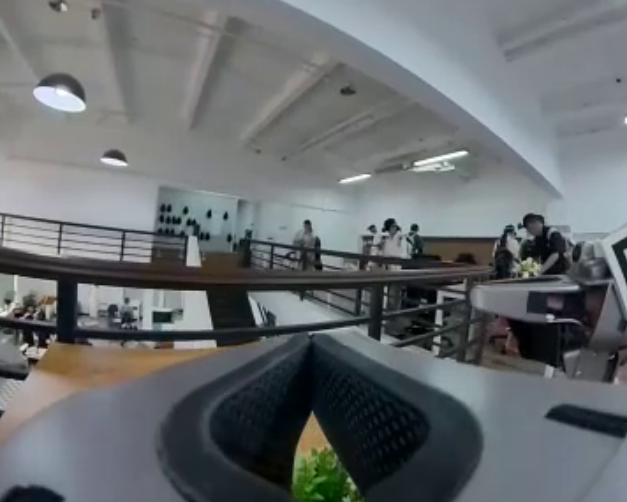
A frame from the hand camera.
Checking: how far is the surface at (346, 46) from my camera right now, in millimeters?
1135 millimeters
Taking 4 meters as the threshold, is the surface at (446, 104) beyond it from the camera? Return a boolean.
false
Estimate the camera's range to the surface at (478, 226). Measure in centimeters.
525.4 centimeters
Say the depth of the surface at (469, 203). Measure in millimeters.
5375 millimeters
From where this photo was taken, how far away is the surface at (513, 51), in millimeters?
2147 millimeters
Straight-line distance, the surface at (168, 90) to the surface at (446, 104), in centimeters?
486.5 centimeters
